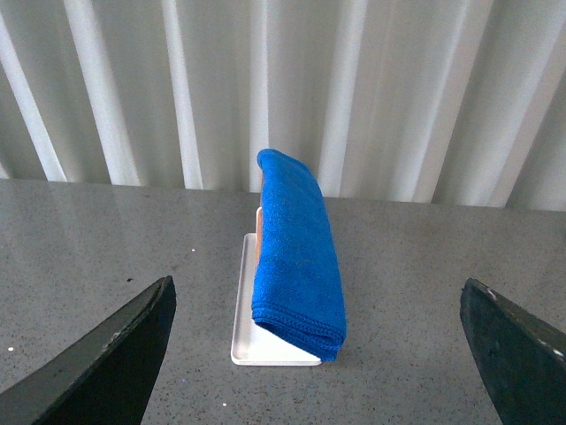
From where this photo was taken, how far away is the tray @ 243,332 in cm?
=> approximately 43.5 cm
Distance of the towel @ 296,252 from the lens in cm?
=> approximately 35.7 cm
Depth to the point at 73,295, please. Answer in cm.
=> approximately 48.0 cm
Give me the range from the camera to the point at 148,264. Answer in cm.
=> approximately 54.0 cm
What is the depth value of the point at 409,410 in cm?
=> approximately 35.9 cm
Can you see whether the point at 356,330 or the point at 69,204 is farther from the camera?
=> the point at 69,204
